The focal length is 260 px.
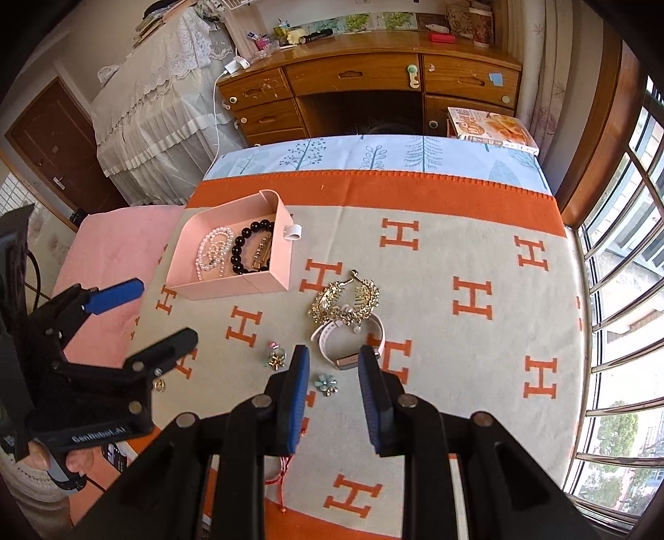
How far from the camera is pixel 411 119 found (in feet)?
3.35

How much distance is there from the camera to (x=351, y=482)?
0.20 metres

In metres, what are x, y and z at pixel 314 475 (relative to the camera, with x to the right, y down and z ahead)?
(-0.019, 0.191, 0.205)

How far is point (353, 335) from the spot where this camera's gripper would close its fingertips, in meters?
0.13

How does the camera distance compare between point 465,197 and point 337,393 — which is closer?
point 337,393

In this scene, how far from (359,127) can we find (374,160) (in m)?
0.95

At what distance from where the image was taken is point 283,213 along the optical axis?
1.015 feet

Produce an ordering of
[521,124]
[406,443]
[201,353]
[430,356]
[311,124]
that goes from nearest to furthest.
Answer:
[406,443] → [430,356] → [201,353] → [521,124] → [311,124]

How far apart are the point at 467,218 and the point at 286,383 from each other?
0.972ft

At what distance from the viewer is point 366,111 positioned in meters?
1.06

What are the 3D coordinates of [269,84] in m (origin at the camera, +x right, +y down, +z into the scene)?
(-0.253, -0.801, 0.754)

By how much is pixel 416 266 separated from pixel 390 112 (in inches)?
44.77

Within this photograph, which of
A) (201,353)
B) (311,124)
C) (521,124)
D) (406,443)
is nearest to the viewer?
(406,443)

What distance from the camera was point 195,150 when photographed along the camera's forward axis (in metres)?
1.07

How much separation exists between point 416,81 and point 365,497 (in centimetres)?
101.6

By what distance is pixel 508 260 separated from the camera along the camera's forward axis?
0.809 ft

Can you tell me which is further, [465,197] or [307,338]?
[465,197]

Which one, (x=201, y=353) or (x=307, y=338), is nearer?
(x=307, y=338)

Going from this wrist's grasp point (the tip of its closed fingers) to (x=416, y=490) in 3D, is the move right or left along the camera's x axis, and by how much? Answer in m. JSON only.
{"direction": "right", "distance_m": 0.018}

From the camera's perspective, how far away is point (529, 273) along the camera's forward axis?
0.23 meters

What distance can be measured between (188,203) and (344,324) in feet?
1.38

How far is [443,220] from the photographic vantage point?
29.0 centimetres

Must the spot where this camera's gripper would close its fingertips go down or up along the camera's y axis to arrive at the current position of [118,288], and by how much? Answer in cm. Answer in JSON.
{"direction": "up", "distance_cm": 3.5}

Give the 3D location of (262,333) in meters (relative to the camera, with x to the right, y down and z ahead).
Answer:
(-0.082, 0.055, 0.286)

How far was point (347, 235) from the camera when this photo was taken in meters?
0.31

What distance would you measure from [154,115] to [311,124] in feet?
2.83

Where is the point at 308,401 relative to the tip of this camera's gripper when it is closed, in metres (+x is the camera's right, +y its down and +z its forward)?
(-0.025, 0.081, 0.112)
